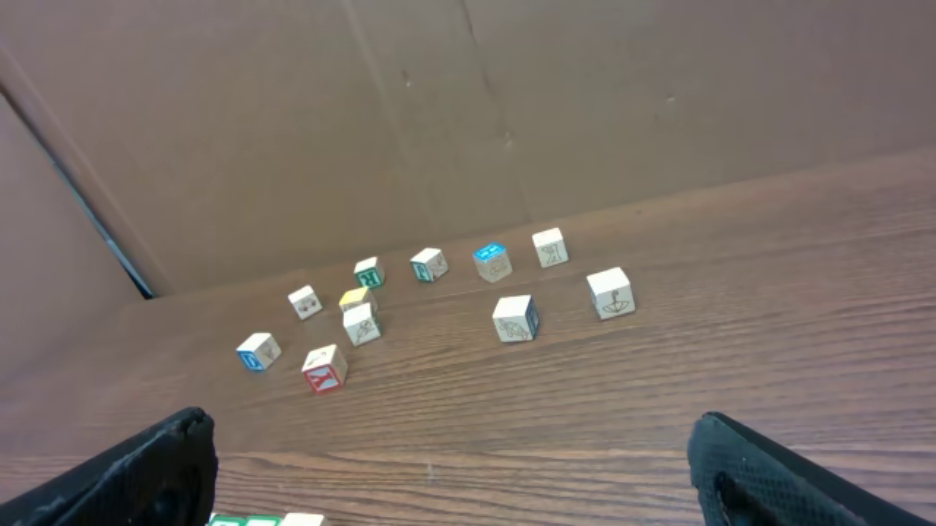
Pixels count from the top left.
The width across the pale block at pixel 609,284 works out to 1.3 inches.
